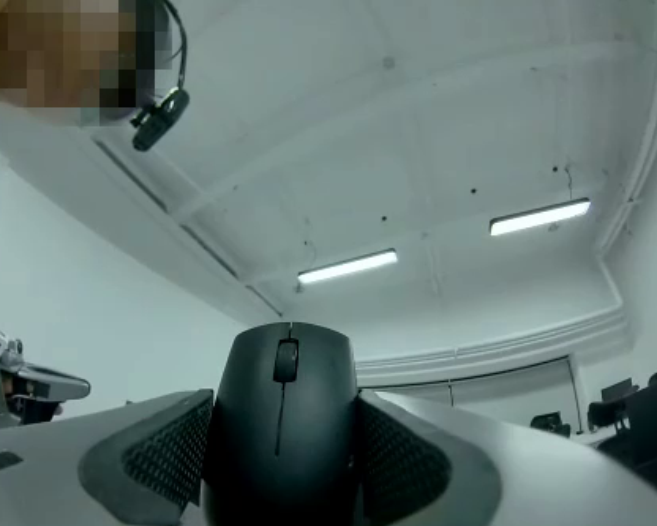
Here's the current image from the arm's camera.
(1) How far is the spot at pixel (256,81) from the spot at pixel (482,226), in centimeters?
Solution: 294.6 centimeters.
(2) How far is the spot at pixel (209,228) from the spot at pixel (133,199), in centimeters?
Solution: 105.7 centimeters.
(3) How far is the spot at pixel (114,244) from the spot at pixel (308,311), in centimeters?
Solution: 323.7 centimeters.
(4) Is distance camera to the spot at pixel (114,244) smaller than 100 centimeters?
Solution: No.
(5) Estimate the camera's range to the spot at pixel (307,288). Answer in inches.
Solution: 159.6 inches.
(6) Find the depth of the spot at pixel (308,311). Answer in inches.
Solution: 168.7 inches.
